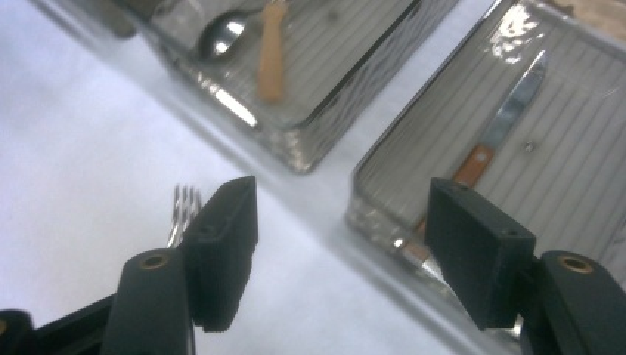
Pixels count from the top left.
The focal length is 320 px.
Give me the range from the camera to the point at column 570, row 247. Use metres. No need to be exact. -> 0.21 metres
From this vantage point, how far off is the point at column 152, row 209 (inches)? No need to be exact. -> 9 inches
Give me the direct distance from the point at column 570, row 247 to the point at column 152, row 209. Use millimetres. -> 286 millimetres
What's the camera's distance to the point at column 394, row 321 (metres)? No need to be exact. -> 0.20 metres
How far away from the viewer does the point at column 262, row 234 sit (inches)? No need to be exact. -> 9 inches
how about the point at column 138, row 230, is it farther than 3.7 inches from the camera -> yep
